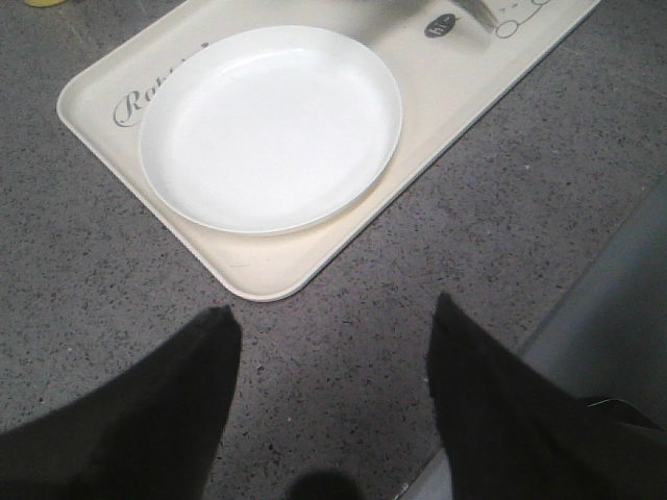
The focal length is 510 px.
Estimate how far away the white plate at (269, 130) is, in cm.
35.0
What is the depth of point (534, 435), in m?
0.074
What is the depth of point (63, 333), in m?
0.316
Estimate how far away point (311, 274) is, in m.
0.308
